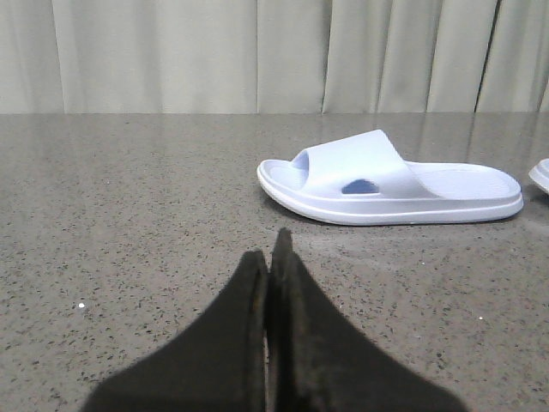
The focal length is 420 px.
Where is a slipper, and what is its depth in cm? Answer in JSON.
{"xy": [352, 180], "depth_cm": 35.0}
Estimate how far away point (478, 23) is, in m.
0.714
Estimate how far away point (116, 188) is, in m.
0.415
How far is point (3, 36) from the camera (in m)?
0.635
